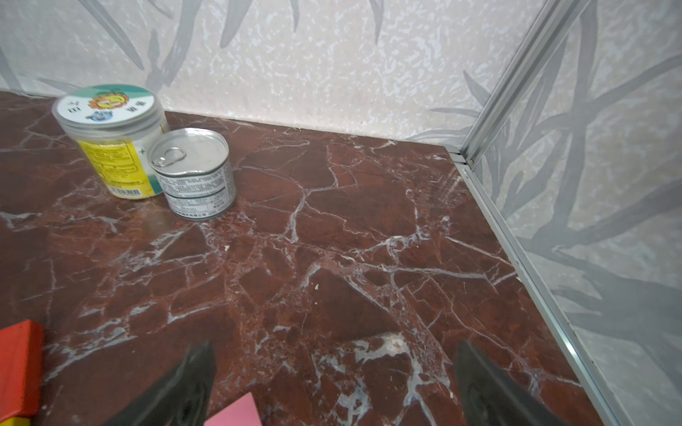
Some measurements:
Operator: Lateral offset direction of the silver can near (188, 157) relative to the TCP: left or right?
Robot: Going by the photo, left.
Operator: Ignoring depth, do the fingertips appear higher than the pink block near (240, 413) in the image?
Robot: Yes.
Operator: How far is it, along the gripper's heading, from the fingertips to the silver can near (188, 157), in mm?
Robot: The silver can near (188, 157) is 175 mm ahead.
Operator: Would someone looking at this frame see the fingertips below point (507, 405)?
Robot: No.
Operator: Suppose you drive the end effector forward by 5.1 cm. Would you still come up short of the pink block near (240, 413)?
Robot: no
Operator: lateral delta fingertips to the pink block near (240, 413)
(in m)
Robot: Maybe 0.064 m to the left.
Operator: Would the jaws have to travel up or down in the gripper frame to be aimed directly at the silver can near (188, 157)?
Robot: Go up.
